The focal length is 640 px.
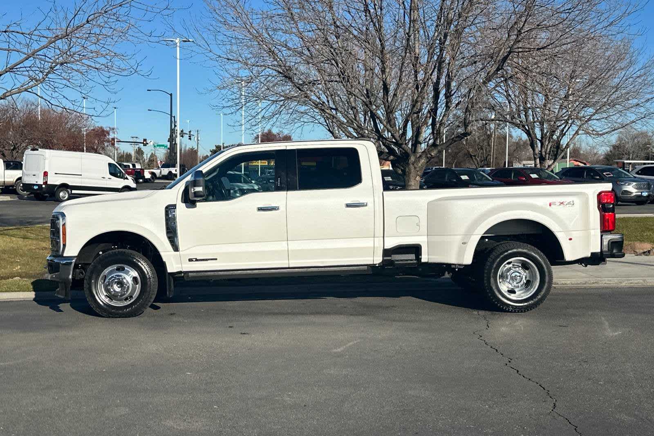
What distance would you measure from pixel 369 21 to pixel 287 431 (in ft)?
29.0

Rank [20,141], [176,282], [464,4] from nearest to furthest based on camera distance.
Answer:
[176,282] → [464,4] → [20,141]

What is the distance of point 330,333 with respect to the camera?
6.94 meters

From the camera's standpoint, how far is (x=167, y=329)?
716 centimetres

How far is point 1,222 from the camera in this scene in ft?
61.6

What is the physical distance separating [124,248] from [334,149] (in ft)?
9.34

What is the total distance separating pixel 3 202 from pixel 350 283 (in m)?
23.6

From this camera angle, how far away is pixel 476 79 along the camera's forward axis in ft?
36.0

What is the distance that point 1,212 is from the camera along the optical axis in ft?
75.3

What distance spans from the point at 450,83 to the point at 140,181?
5082 centimetres

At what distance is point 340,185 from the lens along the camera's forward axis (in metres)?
7.73

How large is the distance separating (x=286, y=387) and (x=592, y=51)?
31.2 feet

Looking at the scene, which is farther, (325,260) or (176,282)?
(176,282)

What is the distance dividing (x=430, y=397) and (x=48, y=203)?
26164 mm

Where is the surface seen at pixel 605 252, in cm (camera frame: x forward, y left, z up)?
(791, -342, -42)

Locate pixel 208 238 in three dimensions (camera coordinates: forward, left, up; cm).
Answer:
(755, 139, -24)

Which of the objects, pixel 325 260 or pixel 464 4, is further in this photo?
pixel 464 4

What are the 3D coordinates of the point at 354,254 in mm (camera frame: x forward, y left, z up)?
(7691, -330, -437)

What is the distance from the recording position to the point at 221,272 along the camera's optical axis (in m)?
7.62

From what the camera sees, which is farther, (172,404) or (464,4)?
(464,4)

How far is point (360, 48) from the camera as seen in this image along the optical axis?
11734 mm

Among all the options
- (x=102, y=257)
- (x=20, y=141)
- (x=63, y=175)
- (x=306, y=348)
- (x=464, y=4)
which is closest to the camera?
(x=306, y=348)

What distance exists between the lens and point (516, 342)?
6.54 metres
